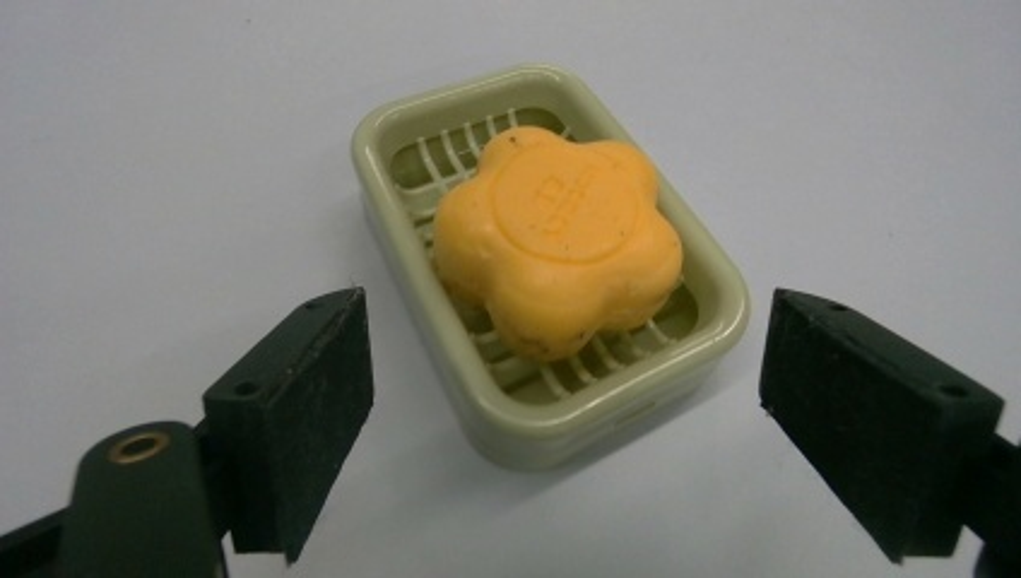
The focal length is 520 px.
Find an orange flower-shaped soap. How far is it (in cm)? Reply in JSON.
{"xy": [559, 234], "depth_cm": 13.0}
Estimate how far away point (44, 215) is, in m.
0.182
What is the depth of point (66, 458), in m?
0.143
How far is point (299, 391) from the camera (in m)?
0.071
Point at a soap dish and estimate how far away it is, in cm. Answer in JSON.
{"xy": [711, 326], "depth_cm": 13.9}
